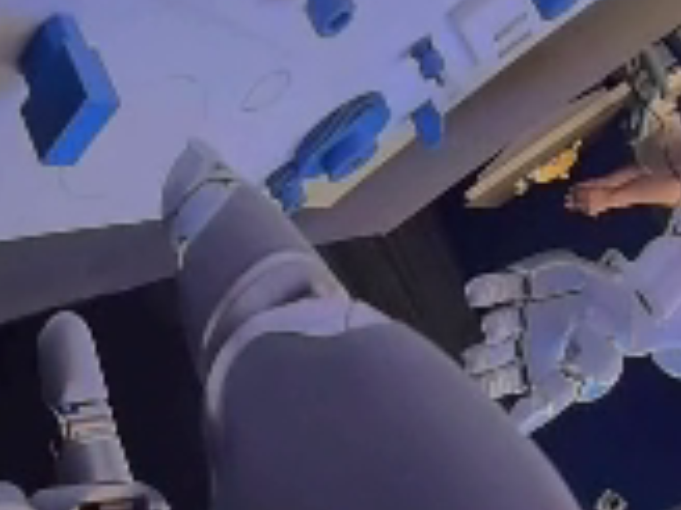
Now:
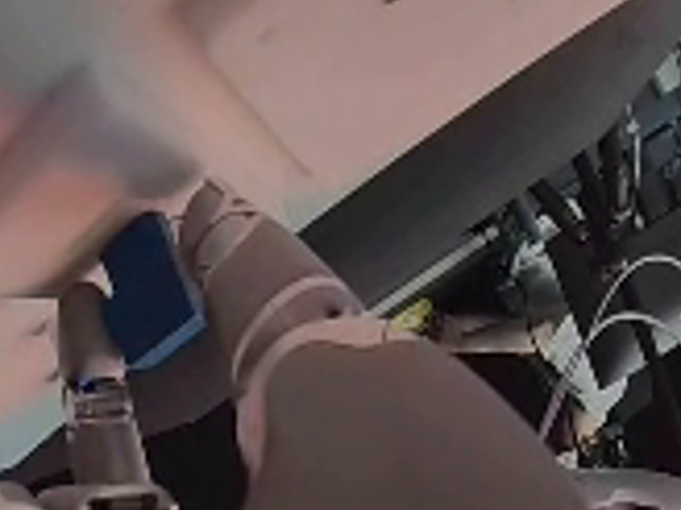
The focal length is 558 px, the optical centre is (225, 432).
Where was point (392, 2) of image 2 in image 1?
out of view
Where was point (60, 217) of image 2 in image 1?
[504, 4]
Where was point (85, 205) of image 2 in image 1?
[512, 0]
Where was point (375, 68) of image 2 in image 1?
out of view
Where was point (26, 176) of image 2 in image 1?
out of view
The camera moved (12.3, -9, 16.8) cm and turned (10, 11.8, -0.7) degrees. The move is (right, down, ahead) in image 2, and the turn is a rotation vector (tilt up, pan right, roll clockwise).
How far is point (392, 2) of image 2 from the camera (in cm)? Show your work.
Match in image 1: out of view, so can't triangulate
Depth ~ 10.1 cm
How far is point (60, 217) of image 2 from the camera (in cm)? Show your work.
Match in image 1: (504, 4)
Lens distortion: too large to triangulate
Depth ~ 11.0 cm
